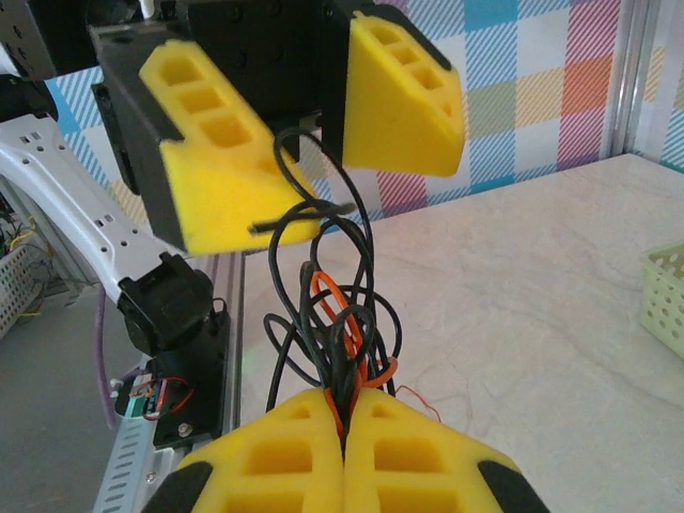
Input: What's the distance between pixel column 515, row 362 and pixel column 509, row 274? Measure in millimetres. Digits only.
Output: 149
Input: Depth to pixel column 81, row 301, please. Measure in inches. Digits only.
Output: 27.4
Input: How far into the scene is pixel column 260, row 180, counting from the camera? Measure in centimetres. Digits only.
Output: 9.6
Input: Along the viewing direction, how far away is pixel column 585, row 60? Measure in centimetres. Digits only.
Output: 70.5
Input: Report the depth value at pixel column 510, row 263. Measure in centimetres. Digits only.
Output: 55.2
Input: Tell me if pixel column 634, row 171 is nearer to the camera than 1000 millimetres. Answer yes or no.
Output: Yes
